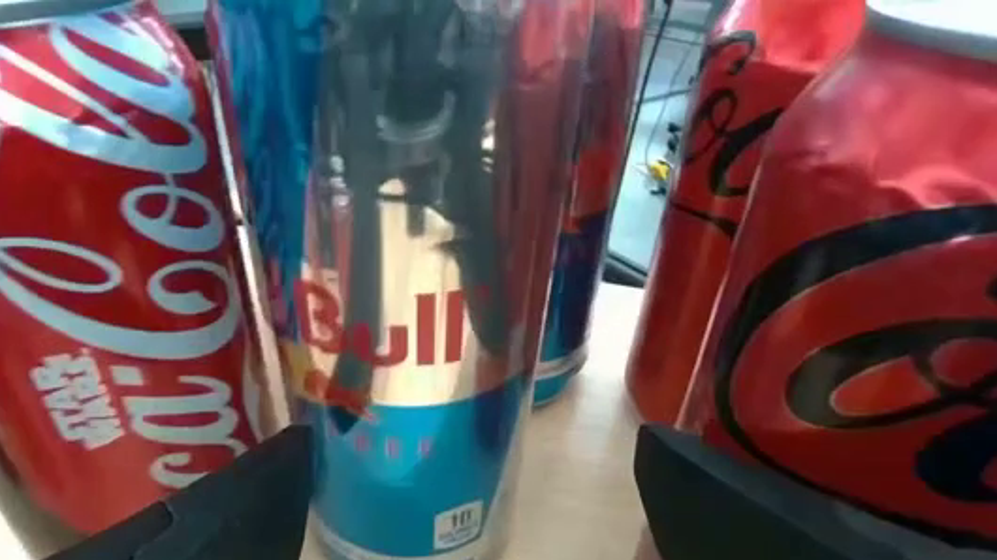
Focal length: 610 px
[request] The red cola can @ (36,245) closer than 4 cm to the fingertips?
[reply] No
